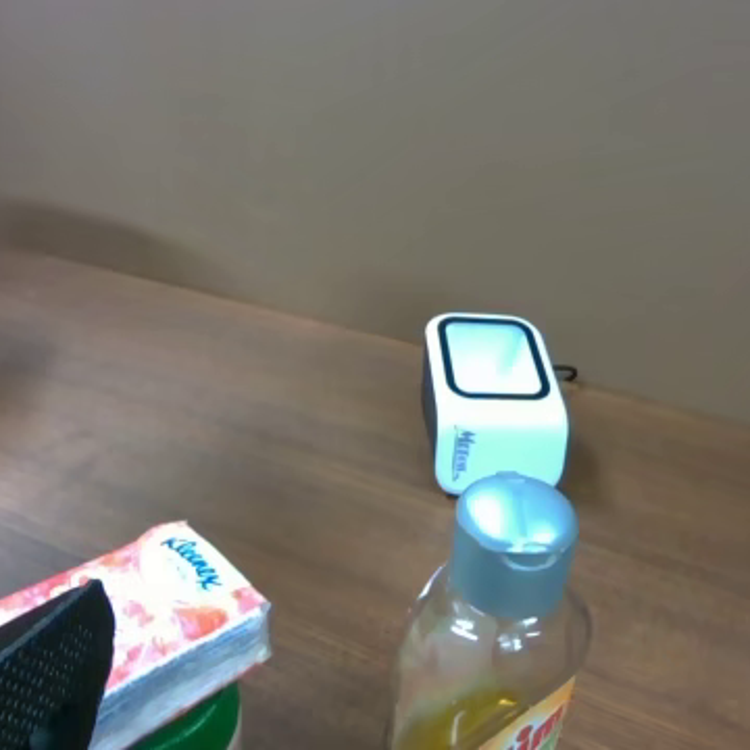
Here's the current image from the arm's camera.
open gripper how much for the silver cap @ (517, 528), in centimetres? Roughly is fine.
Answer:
It measures about 3cm.
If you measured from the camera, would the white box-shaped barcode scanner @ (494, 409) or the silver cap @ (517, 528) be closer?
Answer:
The silver cap, I think.
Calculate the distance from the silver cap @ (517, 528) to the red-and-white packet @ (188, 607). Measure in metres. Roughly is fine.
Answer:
About 0.10m apart.
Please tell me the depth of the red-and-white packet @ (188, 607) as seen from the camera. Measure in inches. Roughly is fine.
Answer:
Somewhere near 8in.
